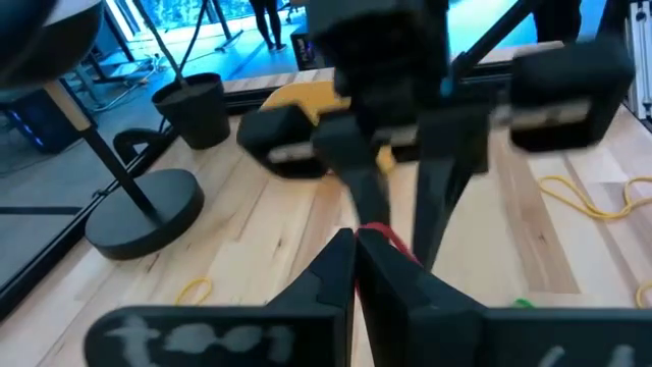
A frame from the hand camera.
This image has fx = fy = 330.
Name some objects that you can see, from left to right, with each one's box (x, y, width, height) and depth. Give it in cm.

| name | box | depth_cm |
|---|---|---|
| black lamp | [0, 0, 204, 260] | 27.2 |
| black plant pot | [152, 73, 78, 77] | 53.7 |
| yellow rubber band | [539, 175, 113, 134] | 32.8 |

